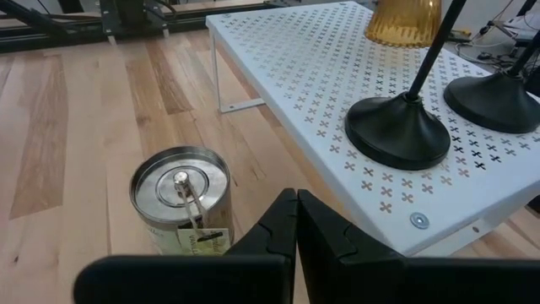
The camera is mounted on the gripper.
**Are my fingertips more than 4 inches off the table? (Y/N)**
Y

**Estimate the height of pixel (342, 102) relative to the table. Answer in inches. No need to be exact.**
5 inches

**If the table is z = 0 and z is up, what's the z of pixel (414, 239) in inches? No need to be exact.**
5 inches

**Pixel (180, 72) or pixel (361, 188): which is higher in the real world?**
pixel (361, 188)

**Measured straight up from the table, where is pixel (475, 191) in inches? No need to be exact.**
5 inches

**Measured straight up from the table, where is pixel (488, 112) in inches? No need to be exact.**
6 inches

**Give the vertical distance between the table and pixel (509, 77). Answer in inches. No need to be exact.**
6 inches

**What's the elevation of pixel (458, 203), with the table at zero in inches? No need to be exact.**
5 inches

